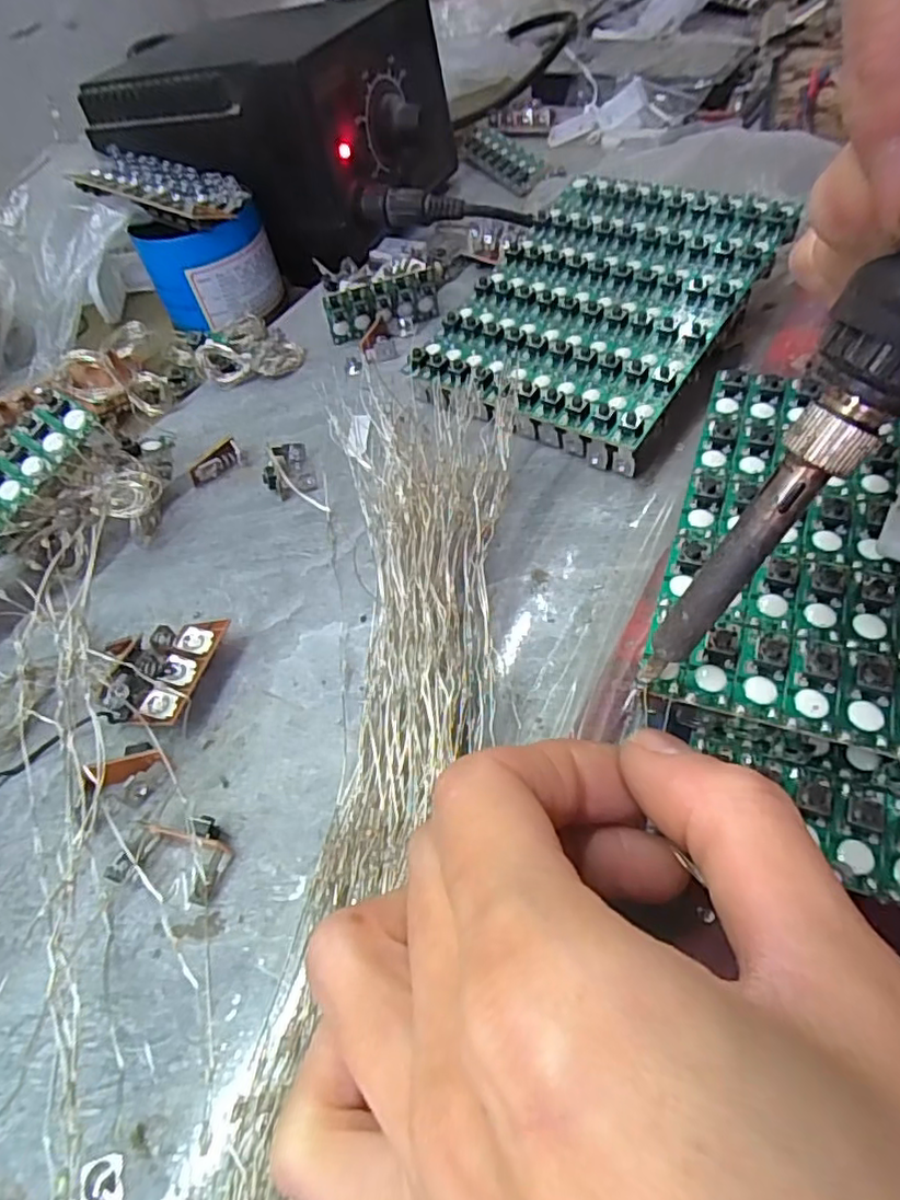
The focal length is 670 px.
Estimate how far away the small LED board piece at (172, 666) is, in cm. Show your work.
Edge pixels: (102, 654), (216, 654)
True size ≈ 3.2 cm
Size in the image = 216 − 102 = 114 px
Distance = focal length × true size ÷ size in the image = 670 × 3.2 ÷ 114 = 18.8 cm
